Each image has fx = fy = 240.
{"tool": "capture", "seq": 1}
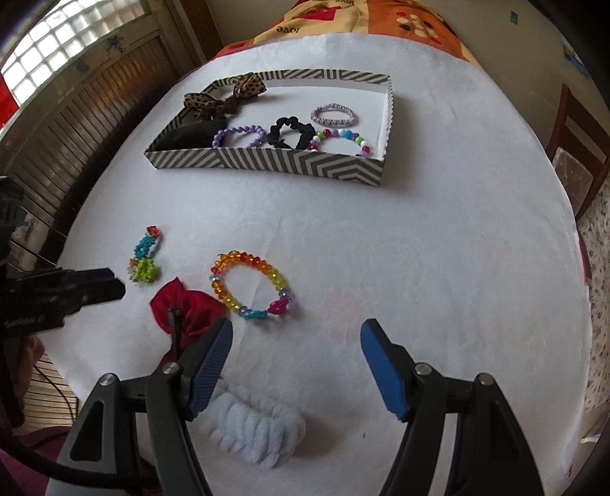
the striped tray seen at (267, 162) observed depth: 22.9cm
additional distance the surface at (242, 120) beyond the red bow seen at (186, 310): 11.9cm
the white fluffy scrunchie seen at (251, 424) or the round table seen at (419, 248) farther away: The round table
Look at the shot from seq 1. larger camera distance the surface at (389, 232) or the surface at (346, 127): The surface at (346, 127)
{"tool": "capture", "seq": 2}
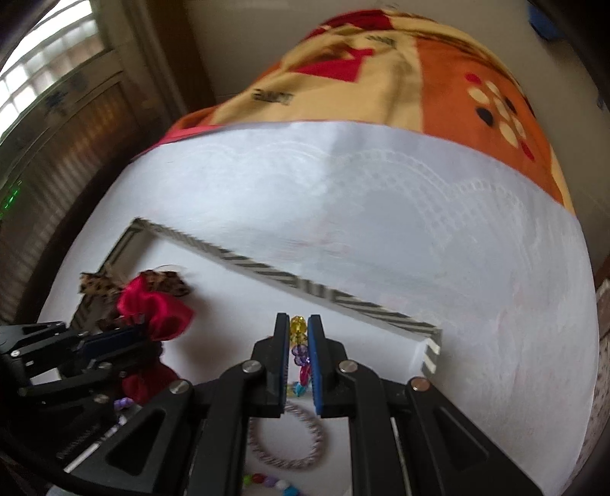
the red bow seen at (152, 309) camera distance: 14.4cm
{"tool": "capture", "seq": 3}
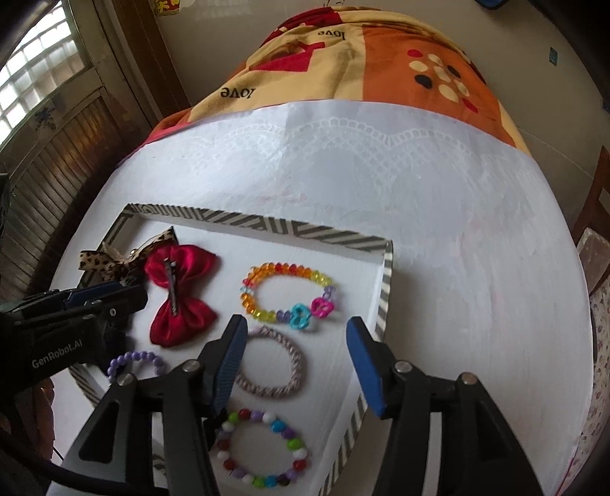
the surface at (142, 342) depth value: 18.6cm
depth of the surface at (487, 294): 15.7cm
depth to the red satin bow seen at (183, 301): 18.8cm
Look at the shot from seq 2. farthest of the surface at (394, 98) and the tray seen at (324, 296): The surface at (394, 98)
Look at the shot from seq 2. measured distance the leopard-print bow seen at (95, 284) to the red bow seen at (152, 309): 11.3cm
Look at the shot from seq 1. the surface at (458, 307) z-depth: 15.6cm
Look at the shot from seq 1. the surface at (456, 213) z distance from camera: 18.8cm
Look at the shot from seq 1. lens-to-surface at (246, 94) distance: 31.0cm
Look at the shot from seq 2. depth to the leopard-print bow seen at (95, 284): 17.9cm
